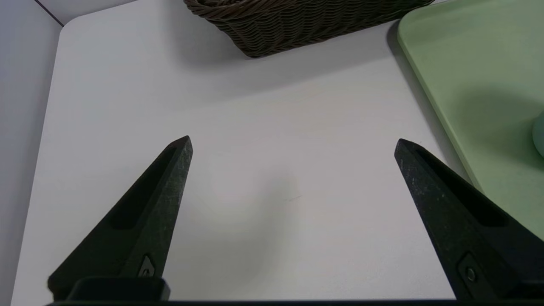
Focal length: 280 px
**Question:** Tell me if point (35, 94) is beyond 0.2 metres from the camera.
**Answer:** yes

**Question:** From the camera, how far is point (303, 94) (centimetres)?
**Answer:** about 29.3 centimetres

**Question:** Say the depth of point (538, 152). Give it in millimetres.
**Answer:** about 232 millimetres

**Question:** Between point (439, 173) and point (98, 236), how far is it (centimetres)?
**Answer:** about 10.8 centimetres

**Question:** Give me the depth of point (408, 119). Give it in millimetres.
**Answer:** about 264 millimetres

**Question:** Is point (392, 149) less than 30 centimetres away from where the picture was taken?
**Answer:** yes

